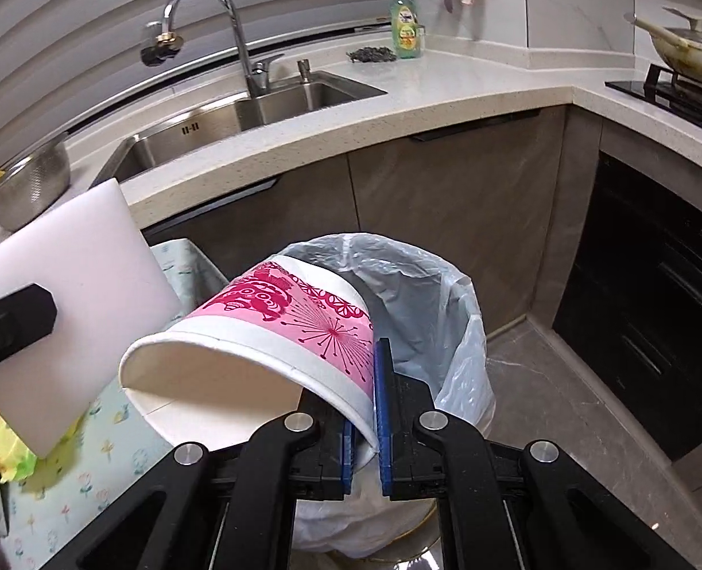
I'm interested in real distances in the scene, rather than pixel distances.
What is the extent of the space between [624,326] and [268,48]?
120.3 cm

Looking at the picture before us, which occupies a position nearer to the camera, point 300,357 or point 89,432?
point 300,357

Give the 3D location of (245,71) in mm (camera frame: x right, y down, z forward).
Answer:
(-260, -505, 717)

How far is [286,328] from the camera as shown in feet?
0.330

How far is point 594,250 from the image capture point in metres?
0.695

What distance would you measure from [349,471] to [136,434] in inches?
9.87

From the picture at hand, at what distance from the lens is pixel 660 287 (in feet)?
1.758

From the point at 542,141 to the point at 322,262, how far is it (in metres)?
0.562

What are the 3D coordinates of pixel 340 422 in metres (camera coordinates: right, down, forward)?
(-0.003, 0.033, 0.081)

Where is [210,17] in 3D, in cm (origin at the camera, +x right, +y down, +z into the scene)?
(-39.7, -71.9, 71.1)

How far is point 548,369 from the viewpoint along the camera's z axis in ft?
3.109

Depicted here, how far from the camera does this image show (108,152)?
681 millimetres

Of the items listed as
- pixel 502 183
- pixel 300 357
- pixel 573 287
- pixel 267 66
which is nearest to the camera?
pixel 300 357

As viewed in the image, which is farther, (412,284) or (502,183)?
(502,183)

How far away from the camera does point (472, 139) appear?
0.554 meters

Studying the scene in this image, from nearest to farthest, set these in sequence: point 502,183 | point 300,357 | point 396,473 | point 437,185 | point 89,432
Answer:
point 396,473
point 300,357
point 89,432
point 437,185
point 502,183

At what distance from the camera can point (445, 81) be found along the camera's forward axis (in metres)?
0.576

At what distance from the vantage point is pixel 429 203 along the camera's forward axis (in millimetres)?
610

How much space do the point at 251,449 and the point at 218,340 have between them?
2.9cm

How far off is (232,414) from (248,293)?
0.050 meters

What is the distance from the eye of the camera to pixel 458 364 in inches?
9.52

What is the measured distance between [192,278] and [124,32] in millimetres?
826

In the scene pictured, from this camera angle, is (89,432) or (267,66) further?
(267,66)
